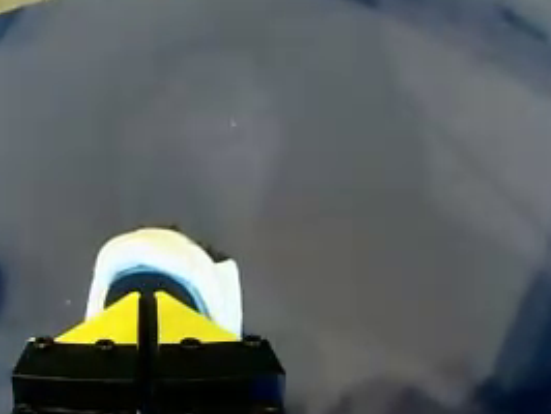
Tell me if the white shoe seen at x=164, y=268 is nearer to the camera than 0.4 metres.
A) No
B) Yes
B
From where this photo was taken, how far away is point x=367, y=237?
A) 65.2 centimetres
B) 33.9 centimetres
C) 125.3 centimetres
B
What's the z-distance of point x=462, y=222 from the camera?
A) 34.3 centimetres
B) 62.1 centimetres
A
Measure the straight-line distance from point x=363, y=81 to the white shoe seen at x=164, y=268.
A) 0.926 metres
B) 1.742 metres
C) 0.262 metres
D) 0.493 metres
C
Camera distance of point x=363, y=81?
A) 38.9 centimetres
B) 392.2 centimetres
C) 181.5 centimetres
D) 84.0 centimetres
A
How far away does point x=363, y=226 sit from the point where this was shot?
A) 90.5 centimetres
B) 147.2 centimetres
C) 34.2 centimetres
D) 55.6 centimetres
C
